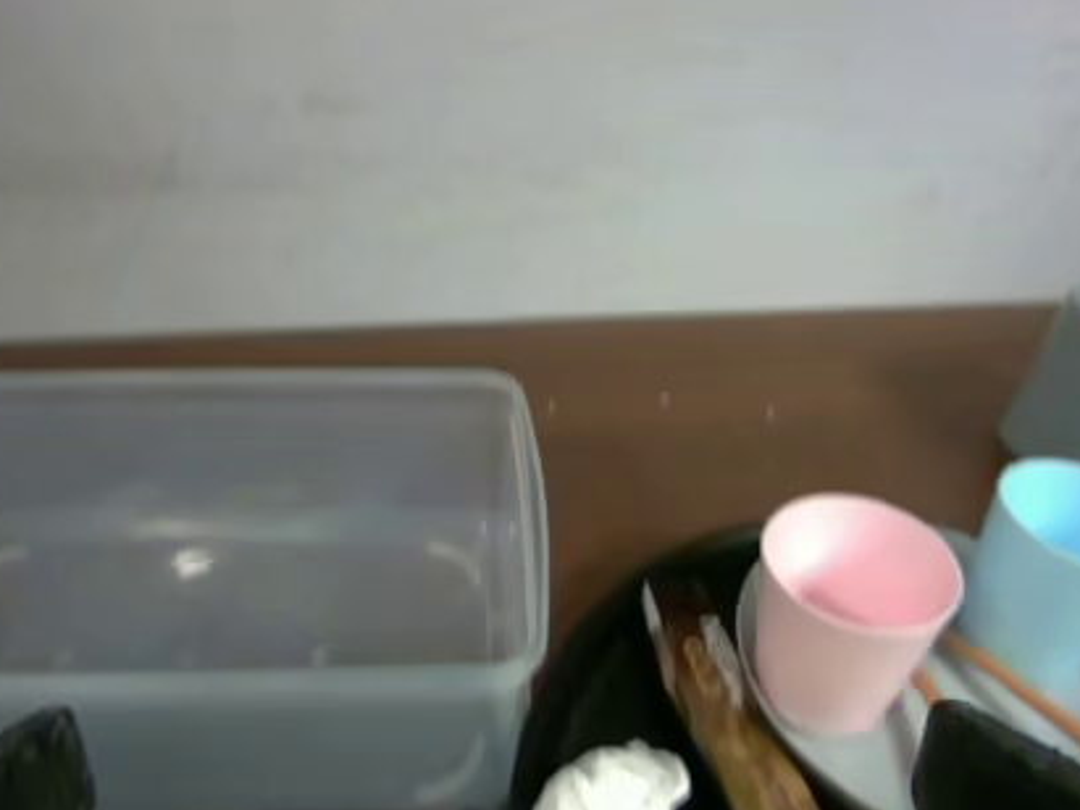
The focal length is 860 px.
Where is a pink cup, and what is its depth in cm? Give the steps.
Position in the image: (860, 577)
Edge pixels: (854, 728), (864, 497)
Size in the image = √((864 - 854)² + (728 - 497)²) = 231 px
Real size ≈ 9.8 cm
Distance = focal length · real size / size in the image = 860 · 9.8 / 231 = 36.5 cm
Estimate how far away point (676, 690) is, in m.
0.376
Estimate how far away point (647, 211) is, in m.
0.644
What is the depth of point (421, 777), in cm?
32.2
